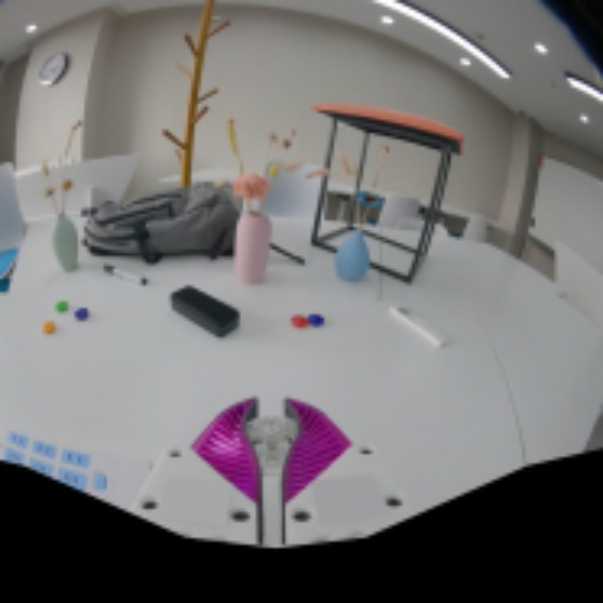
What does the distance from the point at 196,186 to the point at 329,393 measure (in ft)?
2.16

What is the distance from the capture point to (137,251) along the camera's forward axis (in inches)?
24.79

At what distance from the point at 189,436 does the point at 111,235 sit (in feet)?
1.88

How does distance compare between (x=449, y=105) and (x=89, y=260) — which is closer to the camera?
(x=89, y=260)

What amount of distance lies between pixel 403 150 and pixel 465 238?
123.2 cm

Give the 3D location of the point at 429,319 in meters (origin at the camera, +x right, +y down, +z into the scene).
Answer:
(0.307, 0.044, 0.628)

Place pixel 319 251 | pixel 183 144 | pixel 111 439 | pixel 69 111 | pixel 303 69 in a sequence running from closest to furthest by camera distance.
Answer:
pixel 111 439 < pixel 319 251 < pixel 183 144 < pixel 69 111 < pixel 303 69

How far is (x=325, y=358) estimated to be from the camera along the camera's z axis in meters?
0.46

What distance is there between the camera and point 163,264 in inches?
25.82

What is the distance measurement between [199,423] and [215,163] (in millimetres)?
2690

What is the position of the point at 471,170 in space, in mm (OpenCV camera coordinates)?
(2351, -1718, 2998)

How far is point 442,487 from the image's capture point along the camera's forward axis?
262 mm

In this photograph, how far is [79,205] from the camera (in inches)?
47.85

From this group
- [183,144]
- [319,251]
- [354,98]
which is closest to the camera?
[319,251]

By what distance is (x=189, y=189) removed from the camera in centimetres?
70.6

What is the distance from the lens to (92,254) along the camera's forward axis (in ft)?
2.07

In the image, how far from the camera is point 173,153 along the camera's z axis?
7.423 feet

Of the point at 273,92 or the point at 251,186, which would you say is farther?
the point at 273,92

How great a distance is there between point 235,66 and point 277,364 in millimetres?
2794

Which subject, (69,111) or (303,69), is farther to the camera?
(303,69)

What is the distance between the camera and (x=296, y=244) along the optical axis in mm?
922

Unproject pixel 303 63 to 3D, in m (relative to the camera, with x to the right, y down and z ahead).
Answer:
(0.082, -2.300, 2.015)

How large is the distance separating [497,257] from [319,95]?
2187 millimetres
